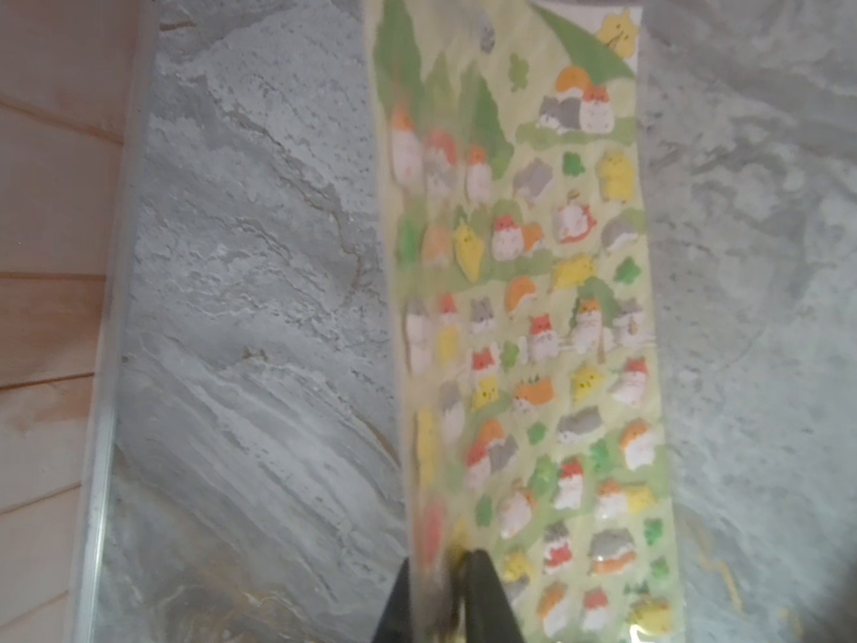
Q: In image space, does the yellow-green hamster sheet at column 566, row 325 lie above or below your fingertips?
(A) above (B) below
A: (A)
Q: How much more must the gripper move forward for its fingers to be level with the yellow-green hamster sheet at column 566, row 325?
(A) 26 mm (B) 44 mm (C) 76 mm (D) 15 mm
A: (B)
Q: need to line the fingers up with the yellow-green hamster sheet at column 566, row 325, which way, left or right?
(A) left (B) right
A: (B)
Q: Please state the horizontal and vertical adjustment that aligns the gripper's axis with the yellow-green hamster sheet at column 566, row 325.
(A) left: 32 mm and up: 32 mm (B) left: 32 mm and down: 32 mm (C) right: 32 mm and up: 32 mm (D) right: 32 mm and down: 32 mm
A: (C)
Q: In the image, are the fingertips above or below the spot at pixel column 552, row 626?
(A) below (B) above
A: (B)
